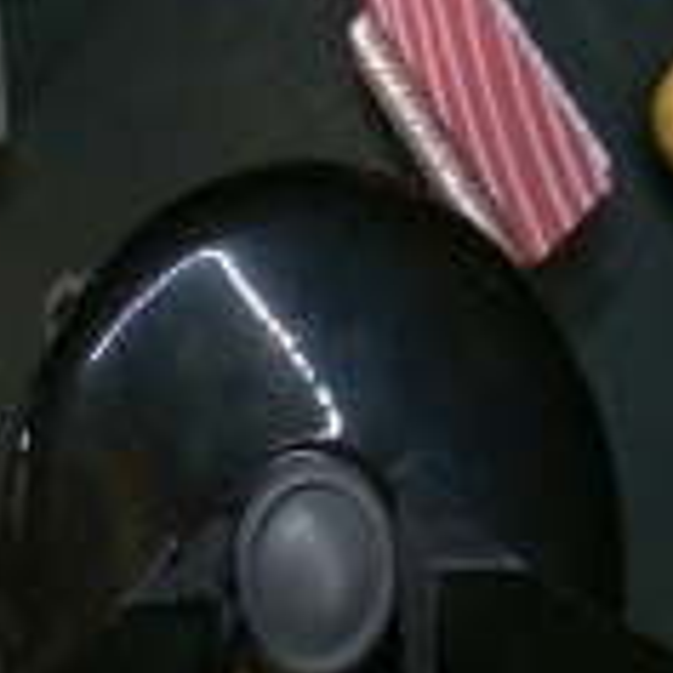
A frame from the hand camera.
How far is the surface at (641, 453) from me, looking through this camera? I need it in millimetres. Maybe 249mm.
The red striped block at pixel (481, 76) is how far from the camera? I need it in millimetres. 248mm.
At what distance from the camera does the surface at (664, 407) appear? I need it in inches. 9.8in from the camera.
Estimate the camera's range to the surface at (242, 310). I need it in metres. It's about 0.140m away.
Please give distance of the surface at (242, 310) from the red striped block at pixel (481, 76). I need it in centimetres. Around 13.0cm, point to point.
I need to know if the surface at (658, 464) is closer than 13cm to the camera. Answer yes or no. no
